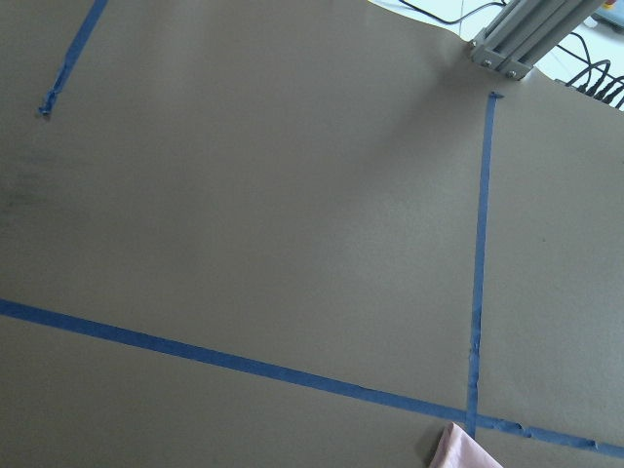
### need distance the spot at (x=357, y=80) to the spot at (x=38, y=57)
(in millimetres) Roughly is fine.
Approx. 284 mm.

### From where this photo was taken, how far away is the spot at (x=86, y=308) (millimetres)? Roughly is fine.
Approx. 323 mm.

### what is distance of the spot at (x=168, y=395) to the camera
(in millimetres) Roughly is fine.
Approx. 320 mm.

